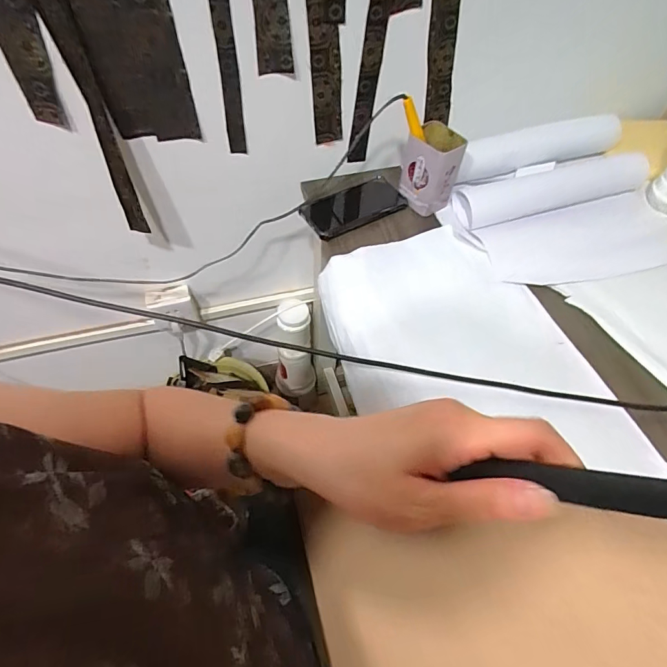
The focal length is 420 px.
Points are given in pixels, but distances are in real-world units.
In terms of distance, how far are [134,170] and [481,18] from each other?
0.563 m

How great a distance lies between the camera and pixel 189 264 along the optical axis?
84.3 cm

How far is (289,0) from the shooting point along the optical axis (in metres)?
0.507

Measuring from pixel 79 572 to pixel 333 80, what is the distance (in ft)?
2.123

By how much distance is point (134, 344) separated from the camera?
1015 mm

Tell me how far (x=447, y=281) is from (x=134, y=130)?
0.502m

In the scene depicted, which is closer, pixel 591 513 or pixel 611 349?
pixel 591 513

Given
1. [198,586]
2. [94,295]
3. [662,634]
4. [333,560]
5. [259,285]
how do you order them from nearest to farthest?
1. [662,634]
2. [198,586]
3. [333,560]
4. [94,295]
5. [259,285]

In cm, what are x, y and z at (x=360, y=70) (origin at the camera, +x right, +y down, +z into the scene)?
(3.8, -37.3, 60.2)

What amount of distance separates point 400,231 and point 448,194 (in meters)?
0.100

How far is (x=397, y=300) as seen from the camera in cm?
59.5

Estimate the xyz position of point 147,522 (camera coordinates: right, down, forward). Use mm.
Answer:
(-113, 115, 257)

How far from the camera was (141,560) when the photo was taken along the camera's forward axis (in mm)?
233

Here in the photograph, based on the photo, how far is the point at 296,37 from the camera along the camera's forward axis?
551mm

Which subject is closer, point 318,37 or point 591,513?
point 591,513

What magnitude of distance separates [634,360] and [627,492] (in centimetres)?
46.9

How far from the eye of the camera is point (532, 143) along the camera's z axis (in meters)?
0.726

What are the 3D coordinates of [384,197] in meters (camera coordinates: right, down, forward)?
(0.086, -0.230, 0.719)

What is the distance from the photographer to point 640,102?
2.641ft

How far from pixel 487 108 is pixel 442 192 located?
0.672 ft

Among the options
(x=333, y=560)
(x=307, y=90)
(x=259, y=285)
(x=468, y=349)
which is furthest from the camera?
(x=259, y=285)

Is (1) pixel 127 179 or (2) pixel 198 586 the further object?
(1) pixel 127 179

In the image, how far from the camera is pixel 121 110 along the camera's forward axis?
1.915 feet
